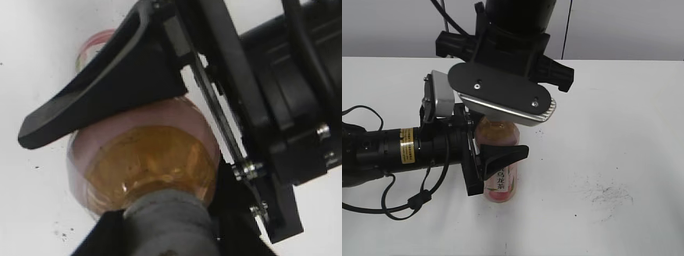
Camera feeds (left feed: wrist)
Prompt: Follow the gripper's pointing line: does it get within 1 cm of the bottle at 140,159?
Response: No

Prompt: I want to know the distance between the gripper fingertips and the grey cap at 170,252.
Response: Around 2.0 cm

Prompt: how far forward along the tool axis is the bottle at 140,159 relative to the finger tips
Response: Around 1.9 cm

